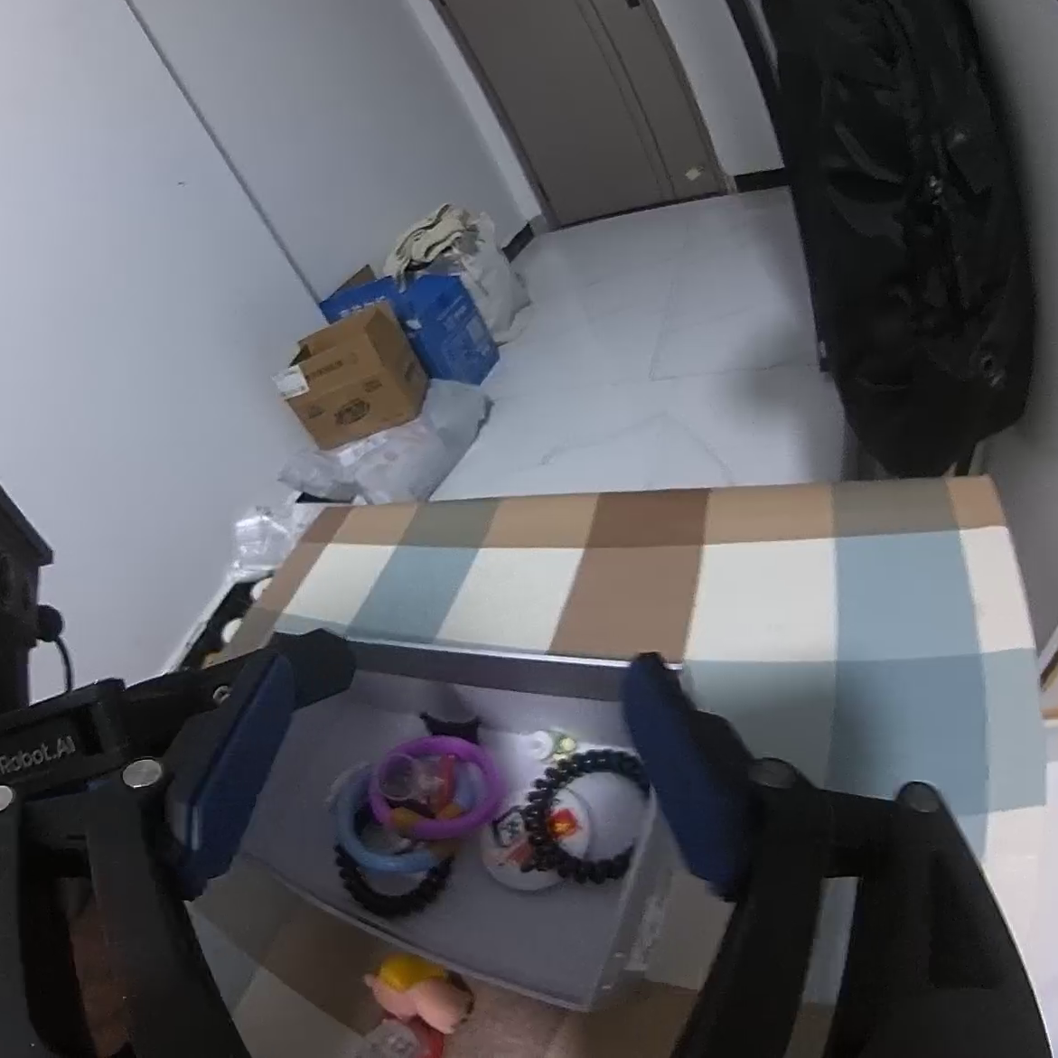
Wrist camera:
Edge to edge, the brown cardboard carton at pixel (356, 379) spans 29 centimeters.
